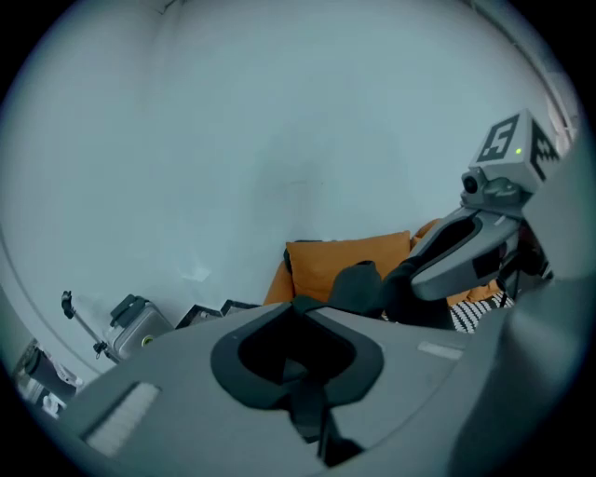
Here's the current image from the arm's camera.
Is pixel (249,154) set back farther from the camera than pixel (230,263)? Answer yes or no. No
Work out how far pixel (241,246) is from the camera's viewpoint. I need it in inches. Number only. 32.1
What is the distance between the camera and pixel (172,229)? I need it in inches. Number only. 32.6
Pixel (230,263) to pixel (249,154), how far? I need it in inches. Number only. 26.7
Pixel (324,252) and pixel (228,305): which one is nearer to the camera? pixel (324,252)
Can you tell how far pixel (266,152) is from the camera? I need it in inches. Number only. 23.2
